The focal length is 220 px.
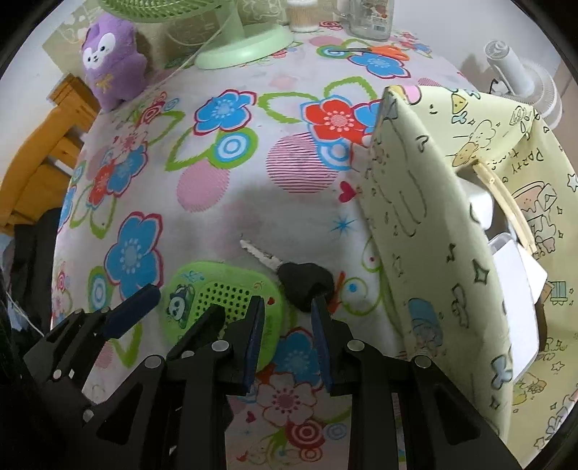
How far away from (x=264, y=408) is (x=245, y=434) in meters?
0.03

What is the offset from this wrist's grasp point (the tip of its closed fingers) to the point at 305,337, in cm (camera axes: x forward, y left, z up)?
(1.0, -1.1, -2.3)

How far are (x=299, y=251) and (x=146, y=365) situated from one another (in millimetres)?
118

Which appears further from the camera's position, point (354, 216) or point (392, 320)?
point (354, 216)

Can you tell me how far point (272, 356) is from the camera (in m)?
0.13

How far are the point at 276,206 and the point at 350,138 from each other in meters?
0.09

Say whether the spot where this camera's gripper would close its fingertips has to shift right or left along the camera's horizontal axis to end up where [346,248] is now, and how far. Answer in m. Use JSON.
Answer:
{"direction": "right", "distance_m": 0.040}

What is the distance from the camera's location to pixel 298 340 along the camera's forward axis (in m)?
0.14

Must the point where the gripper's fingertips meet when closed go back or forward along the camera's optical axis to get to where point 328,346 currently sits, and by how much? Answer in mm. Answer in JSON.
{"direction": "back", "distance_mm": 52}

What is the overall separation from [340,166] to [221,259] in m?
0.12

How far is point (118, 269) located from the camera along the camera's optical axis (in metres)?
0.17

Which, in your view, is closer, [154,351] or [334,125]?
[154,351]

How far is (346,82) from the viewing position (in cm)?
20.1

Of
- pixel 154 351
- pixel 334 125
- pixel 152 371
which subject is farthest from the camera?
pixel 334 125

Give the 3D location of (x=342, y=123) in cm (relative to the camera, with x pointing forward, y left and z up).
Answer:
(18.2, -5.2, 11.7)

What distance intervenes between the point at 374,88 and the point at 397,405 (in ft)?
0.99

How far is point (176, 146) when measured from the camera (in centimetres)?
20.5

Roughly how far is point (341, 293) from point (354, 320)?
0.068ft

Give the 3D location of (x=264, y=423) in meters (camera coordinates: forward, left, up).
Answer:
(0.124, 0.016, -0.127)

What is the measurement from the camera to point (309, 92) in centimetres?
20.1

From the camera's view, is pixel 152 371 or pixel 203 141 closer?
pixel 152 371

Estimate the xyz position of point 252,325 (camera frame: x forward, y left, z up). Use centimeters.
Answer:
(9.5, 1.6, -3.5)

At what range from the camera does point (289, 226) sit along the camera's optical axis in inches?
6.34

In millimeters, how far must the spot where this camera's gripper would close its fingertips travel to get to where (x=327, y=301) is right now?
29

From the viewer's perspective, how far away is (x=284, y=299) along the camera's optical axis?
14.6 cm

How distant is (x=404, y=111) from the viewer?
0.07m

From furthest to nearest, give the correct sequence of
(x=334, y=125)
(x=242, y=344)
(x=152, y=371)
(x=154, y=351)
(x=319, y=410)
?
(x=334, y=125) > (x=154, y=351) > (x=319, y=410) > (x=242, y=344) > (x=152, y=371)
